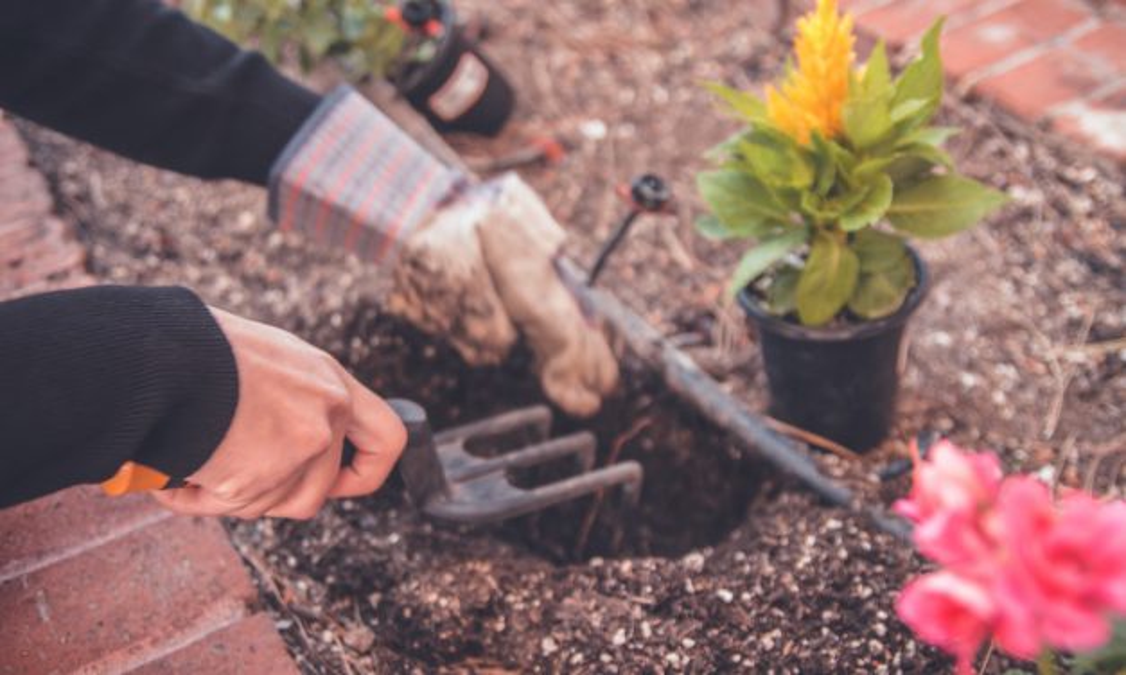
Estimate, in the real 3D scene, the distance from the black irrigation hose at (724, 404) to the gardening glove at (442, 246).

203mm.

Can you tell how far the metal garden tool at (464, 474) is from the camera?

966mm.

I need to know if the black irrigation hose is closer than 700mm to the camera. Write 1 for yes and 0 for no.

0

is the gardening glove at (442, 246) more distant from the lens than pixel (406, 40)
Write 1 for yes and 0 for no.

0

